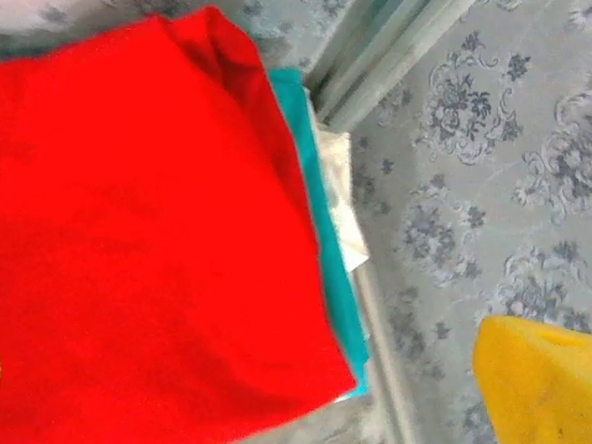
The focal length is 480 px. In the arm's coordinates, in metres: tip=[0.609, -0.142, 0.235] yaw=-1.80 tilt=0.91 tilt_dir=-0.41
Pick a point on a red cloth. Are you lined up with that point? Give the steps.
Red cloth: pixel (97, 198)
Spot straight below the gripper: (171, 373)
Error right in the image ≈ -0.038 m
Error up in the image ≈ 0.075 m
Image right, in the arm's axes = (cos(yaw), sin(yaw)) = (cos(-1.80), sin(-1.80)) = (-0.227, -0.974)
Image up, in the arm's axes = (-sin(yaw), cos(yaw)) = (0.974, -0.227)
Move = error right · image right + error up · image up = -0.038 · (-0.227, -0.974) + 0.075 · (0.974, -0.227) = (0.082, 0.020) m
New position = tip + move = (0.609, -0.142) + (0.082, 0.020) = (0.691, -0.122) m
Distance to move = √(0.082² + 0.020²) = 0.084 m
Lined up (within 0.02 m)? 0.084 ≥ 0.02, so no
